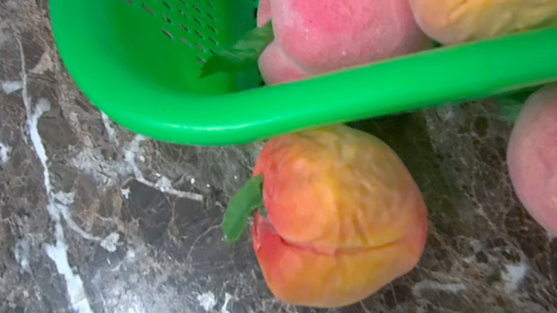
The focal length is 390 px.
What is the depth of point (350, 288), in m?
0.14
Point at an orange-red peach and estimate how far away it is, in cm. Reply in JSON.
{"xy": [341, 227], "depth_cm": 13.5}
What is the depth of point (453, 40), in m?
0.13
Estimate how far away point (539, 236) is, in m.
0.19
